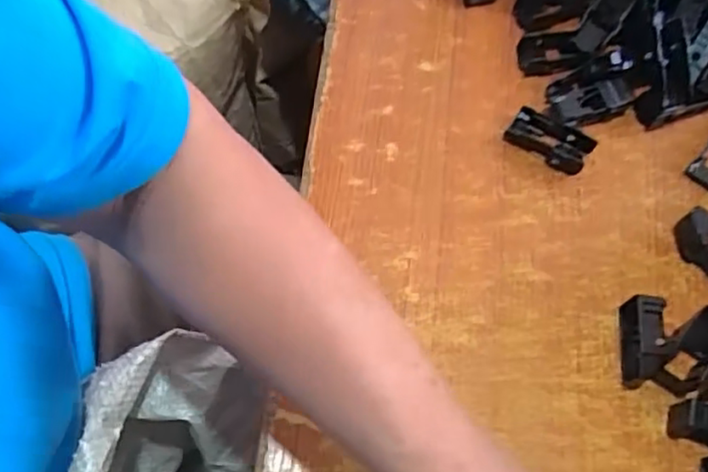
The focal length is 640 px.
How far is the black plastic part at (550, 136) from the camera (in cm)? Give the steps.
Edges: (512, 118), (584, 160)
True span ≈ 5.4 cm
Span in the image = √((584 − 512)² + (160 − 118)²) = 83 px
Distance from the camera = focal length × true span ÷ span in the image = 640 × 5.4 ÷ 83 = 41.6 cm
